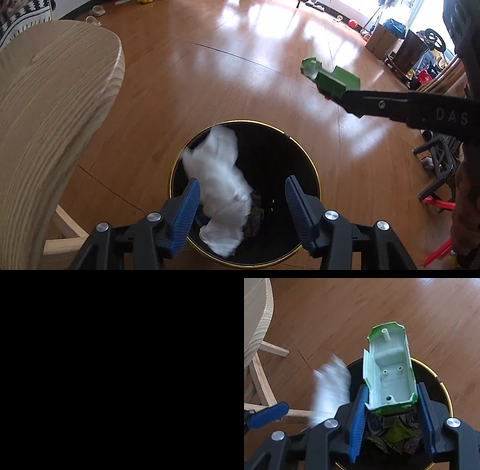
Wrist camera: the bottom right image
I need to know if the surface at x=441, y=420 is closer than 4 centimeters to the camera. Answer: no
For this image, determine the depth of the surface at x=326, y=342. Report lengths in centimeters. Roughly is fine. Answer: About 74 centimeters.
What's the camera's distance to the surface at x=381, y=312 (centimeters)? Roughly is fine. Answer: Its depth is about 70 centimeters.
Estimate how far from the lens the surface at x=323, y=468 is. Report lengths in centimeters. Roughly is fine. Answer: It's about 6 centimeters away.
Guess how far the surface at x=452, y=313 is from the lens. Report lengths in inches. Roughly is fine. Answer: The camera is 23 inches from the surface at x=452, y=313.
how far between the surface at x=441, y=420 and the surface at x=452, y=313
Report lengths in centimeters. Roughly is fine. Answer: Roughly 64 centimeters in a straight line.
